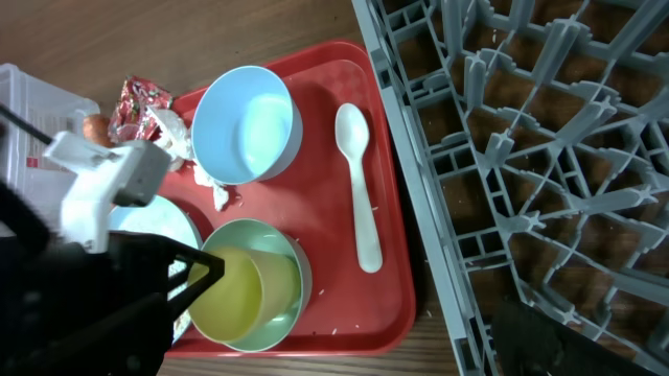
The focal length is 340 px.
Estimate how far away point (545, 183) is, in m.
0.245
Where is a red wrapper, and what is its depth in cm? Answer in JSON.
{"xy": [133, 125], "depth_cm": 42.5}
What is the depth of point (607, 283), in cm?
24.3
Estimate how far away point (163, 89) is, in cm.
40.6
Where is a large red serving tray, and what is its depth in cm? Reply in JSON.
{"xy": [361, 303], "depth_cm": 31.3}
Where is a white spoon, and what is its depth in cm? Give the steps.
Pixel: (351, 131)
Edges: (349, 103), (366, 270)
Apparent size = √((366 - 349)² + (270 - 103)²) = 168 px
Physical size ≈ 15.9 cm
Distance = focal length · physical size / apparent size = 340 · 15.9 / 168 = 32.2 cm
